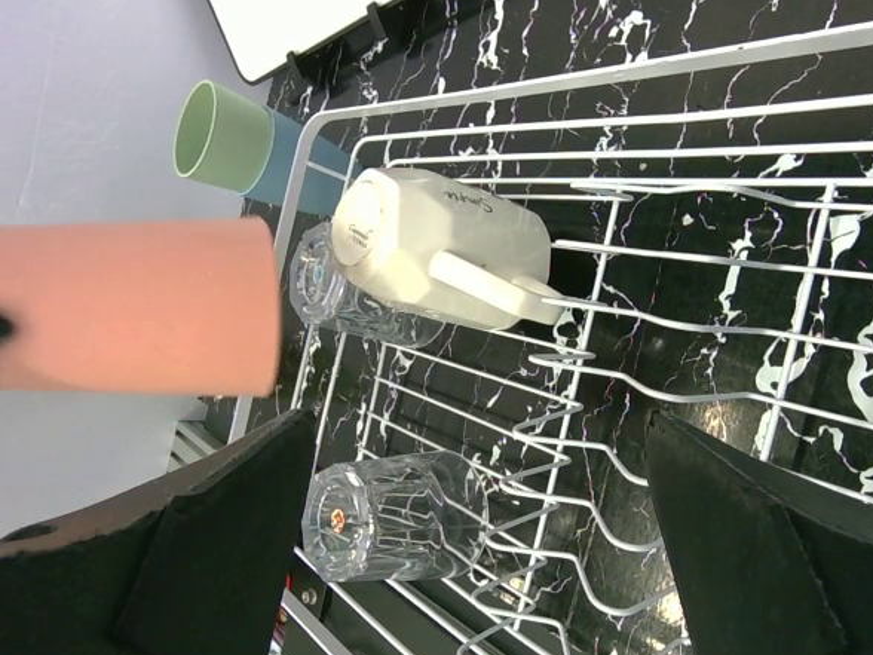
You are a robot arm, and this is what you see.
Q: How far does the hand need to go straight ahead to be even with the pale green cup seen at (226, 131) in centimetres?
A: 33 centimeters.
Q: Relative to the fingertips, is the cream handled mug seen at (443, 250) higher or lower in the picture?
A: Higher.
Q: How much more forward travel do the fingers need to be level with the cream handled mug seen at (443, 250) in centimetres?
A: 15 centimeters.
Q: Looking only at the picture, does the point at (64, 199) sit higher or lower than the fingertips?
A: Higher.
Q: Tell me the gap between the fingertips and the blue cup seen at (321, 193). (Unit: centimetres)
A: 43 centimeters.
